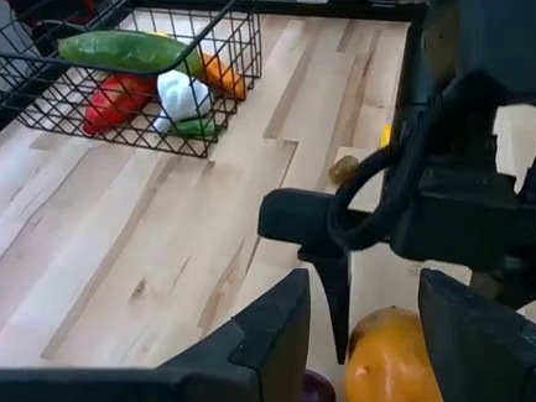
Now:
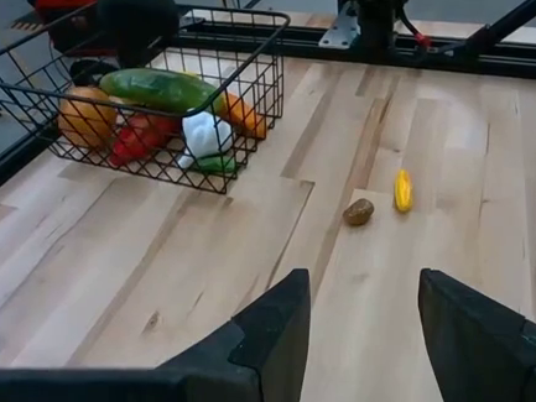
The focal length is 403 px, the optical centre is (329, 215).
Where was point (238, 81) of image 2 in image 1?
[213, 39]
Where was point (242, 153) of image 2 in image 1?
[221, 116]
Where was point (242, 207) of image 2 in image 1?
[224, 170]
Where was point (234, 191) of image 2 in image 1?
[215, 154]
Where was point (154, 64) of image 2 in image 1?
[122, 25]
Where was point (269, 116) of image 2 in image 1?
[247, 76]
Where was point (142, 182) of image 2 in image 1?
[119, 149]
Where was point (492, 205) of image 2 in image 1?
hidden
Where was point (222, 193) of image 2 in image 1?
[203, 157]
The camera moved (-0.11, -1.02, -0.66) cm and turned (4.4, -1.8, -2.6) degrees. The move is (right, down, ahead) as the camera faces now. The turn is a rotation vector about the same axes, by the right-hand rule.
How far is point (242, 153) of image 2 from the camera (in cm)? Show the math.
In image 1: (221, 116)
Lens distortion: small
Corrected for the turn = (221, 116) rotated by (-4.4, 1.8, 2.6) degrees = (240, 145)
Parallax in y = 145 - 153 = -8 px, too small to triangulate
Depth by eye: about 48.5 cm
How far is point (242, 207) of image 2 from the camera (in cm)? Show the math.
In image 1: (224, 170)
Lens distortion: small
Corrected for the turn = (224, 170) rotated by (-4.4, 1.8, 2.6) degrees = (239, 197)
Parallax in y = 197 - 207 = -10 px
Pixels from centre = 197 - 215 = -18 px
Depth = (focal length * move down - pixels from centre * move ahead) / parallax = (403 * (-1.02) - (-18) * (-0.66)) / (-10) = (-411.06 - 11.88) / (-10) = -422.94 / (-10) = 42.3 cm
